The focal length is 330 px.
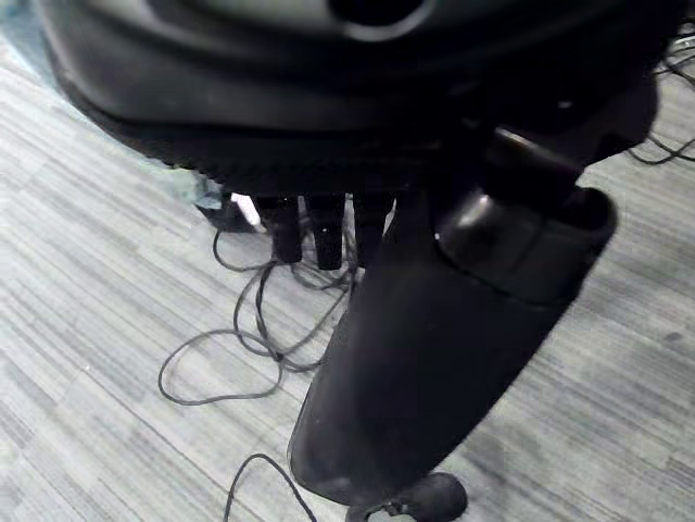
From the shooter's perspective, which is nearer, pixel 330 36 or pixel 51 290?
pixel 330 36

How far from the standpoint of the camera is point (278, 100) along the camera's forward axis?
0.157ft

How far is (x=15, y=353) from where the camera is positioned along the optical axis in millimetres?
734

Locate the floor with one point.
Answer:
(99, 327)

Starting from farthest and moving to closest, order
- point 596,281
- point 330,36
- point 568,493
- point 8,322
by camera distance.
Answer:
point 8,322
point 596,281
point 568,493
point 330,36

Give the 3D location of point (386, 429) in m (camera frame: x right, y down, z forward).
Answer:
(0.006, 0.038, 0.080)

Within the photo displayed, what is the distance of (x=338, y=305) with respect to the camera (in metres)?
0.70

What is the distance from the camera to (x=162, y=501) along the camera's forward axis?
1.978ft

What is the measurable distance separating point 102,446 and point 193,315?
0.30 m

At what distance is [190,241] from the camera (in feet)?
2.59

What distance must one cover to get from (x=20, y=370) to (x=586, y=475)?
115.9cm

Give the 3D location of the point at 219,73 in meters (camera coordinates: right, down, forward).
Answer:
(-0.019, -0.027, 0.044)

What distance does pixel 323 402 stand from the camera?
0.09m

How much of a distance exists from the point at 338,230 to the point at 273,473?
626mm

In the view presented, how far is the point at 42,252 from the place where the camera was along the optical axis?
0.82 metres

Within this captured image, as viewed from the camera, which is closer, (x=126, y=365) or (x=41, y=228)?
(x=126, y=365)

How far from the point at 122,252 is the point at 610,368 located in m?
1.07

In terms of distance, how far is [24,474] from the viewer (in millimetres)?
639
